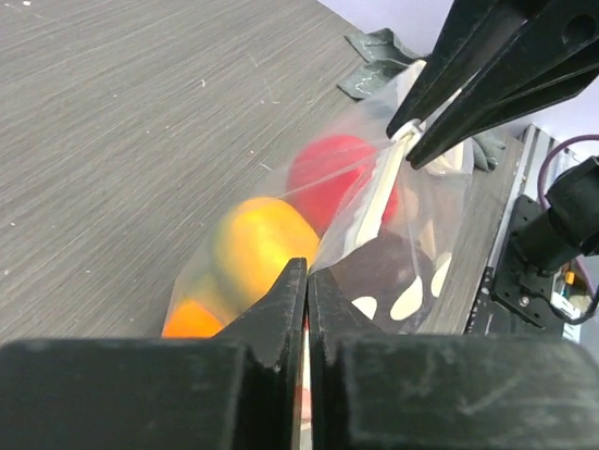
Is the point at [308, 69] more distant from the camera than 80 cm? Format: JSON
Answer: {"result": false}
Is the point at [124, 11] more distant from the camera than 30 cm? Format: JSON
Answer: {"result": true}
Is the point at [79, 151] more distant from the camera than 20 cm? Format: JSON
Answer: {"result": true}
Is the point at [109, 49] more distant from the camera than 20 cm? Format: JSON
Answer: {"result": true}
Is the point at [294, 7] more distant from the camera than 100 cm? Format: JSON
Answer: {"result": false}
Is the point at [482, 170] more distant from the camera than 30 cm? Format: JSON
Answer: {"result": true}
